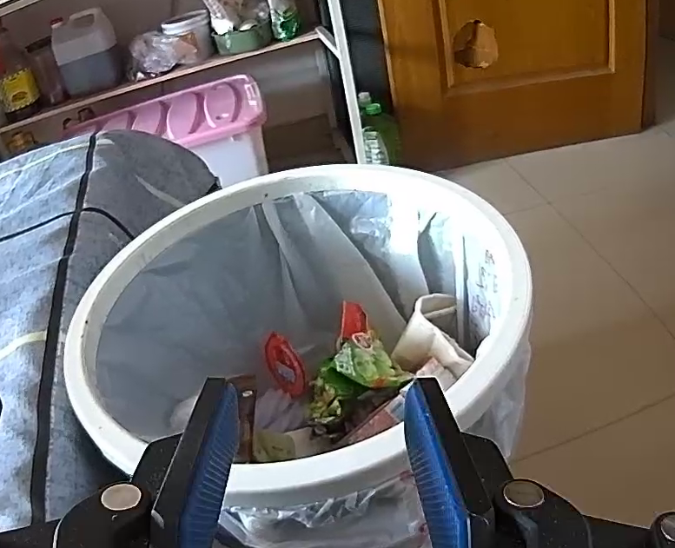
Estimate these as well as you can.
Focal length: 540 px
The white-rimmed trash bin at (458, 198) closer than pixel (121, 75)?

yes

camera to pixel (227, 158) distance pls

~105.5 cm

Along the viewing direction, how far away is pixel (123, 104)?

~132.5 cm

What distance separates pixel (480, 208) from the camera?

~29.1 cm

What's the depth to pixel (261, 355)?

~38.0 cm

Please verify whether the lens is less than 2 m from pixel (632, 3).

yes

